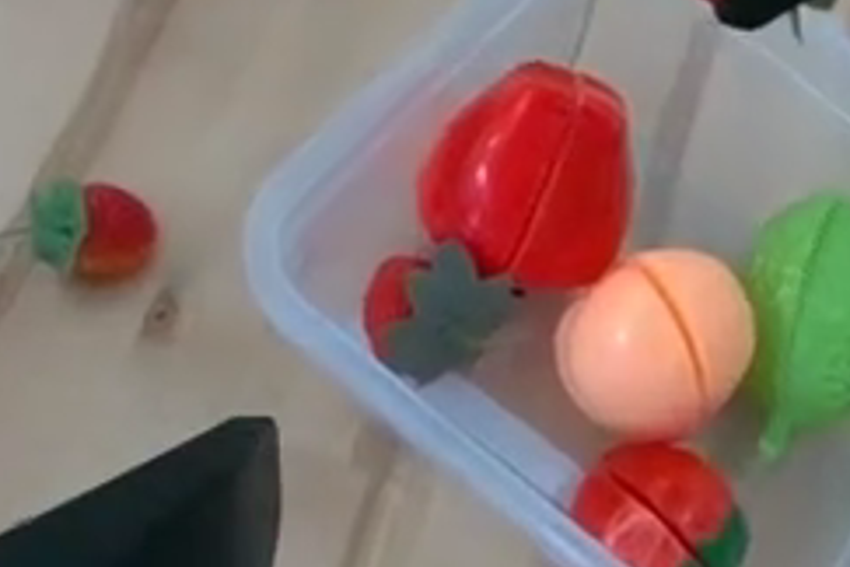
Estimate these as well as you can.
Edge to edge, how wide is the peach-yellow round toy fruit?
2.1 inches or so.
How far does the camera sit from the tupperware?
15.2 inches or so.
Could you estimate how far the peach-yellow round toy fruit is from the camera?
The camera is 11.1 inches from the peach-yellow round toy fruit.
